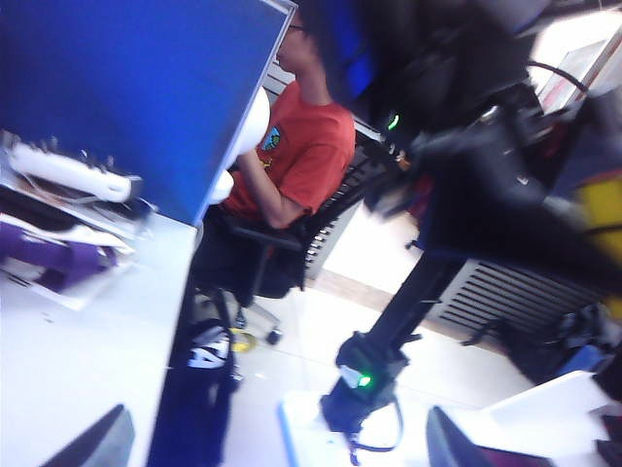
In camera coordinates, the spot at (548, 314) has a depth of 324 cm.
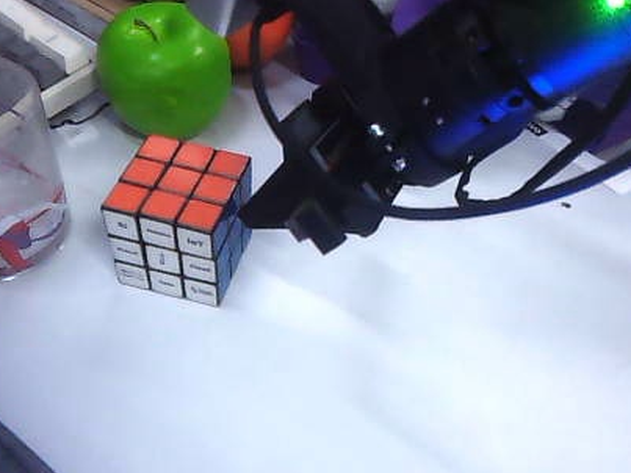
In camera coordinates, the spot at (395, 54) has a depth of 26 cm.
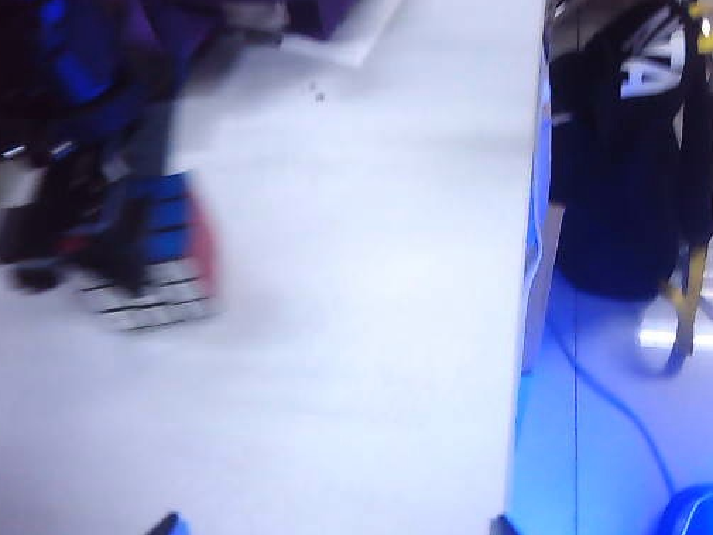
In camera coordinates, the spot at (14, 311) has a depth of 39 cm.
